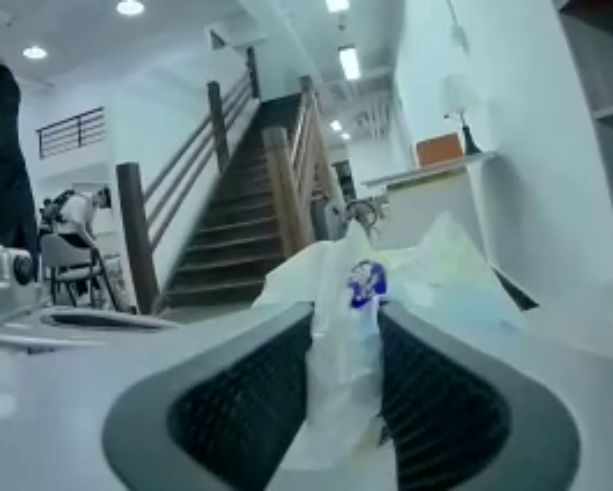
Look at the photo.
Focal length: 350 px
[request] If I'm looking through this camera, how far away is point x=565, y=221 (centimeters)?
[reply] 90.8 cm
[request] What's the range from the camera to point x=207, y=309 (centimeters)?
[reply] 300.5 cm
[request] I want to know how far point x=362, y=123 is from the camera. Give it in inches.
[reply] 166.5 in
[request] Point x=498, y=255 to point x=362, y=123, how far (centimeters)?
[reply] 299.5 cm
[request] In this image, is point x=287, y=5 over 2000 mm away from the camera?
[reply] yes
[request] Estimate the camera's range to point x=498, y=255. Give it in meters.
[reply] 1.730 m
